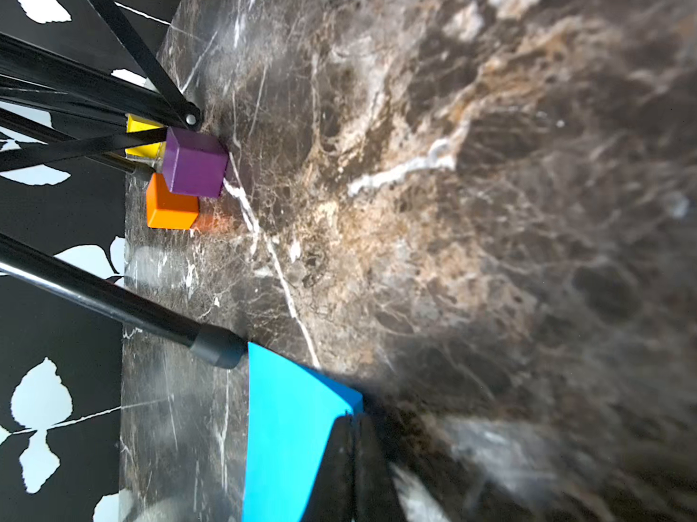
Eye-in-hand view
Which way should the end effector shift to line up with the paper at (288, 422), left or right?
Left

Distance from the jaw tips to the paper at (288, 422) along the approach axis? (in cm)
2.5 cm

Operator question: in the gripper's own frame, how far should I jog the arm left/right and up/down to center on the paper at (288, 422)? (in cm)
Left 2.6 cm, then down 3.4 cm

